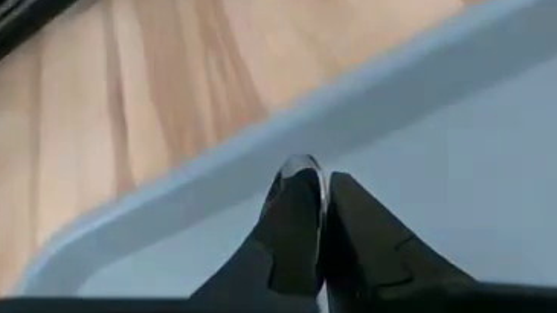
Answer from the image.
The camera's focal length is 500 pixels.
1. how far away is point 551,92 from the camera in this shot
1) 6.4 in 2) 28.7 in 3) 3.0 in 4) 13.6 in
1)
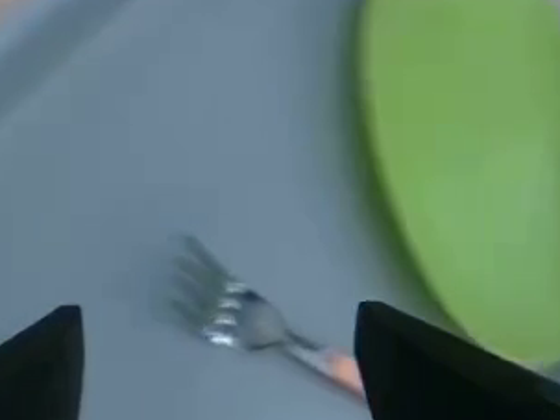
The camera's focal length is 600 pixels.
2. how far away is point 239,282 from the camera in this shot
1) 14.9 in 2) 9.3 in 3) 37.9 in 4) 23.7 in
2)
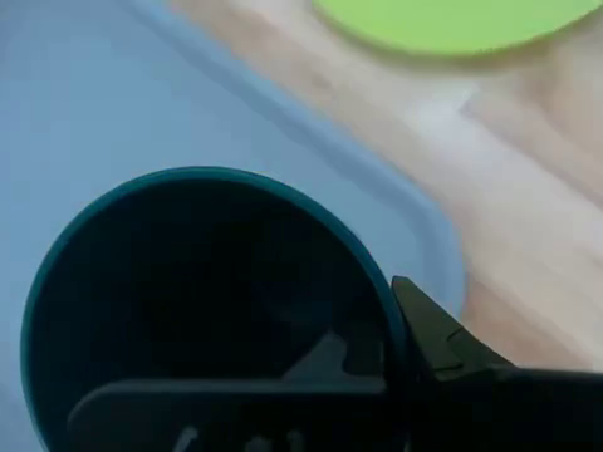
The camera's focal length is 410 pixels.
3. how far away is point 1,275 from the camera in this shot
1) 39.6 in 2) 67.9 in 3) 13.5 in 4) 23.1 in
3)
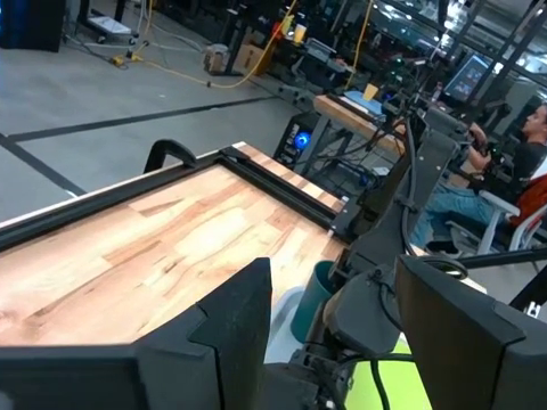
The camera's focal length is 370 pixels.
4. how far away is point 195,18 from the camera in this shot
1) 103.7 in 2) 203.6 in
2)
